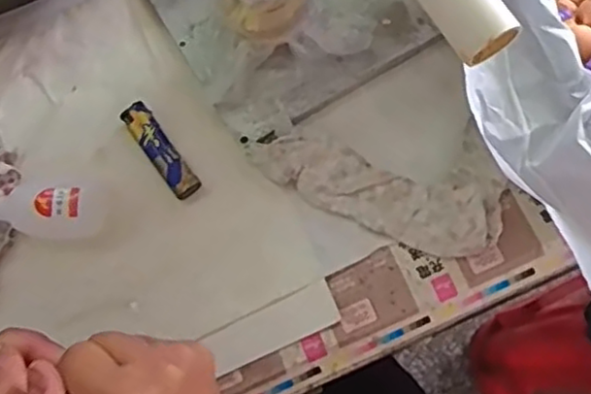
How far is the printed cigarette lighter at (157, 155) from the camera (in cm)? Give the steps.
Endpoints: (129, 106), (192, 194)
True span ≈ 7.9 cm
Apparent span = √((192 - 129)² + (194 - 106)²) = 108 px
Focal length ≈ 680 px
Depth = focal length × true span / apparent span = 680 × 7.9 / 108 = 49.7 cm
